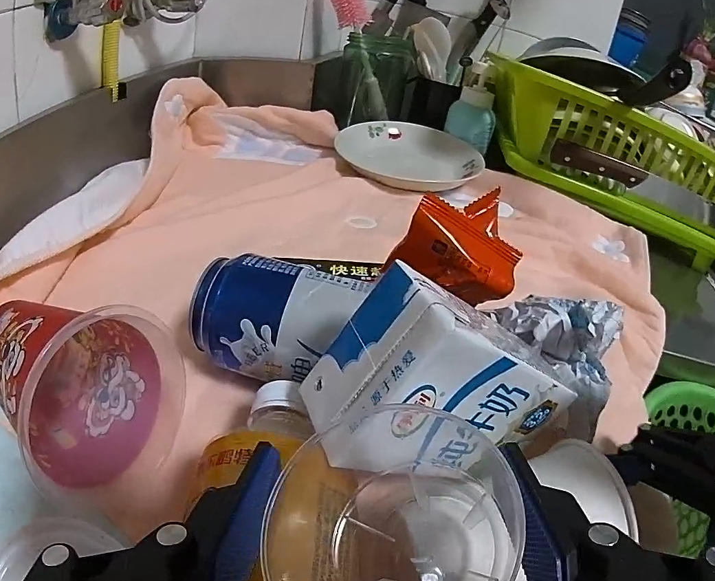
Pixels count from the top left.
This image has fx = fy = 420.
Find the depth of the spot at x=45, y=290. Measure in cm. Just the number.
25.4

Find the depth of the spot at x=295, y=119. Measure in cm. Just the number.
51.2

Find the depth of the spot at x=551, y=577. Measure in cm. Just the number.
6.4

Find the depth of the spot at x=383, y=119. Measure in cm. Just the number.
60.2

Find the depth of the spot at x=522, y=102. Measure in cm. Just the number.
43.6

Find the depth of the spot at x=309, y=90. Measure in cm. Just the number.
51.8

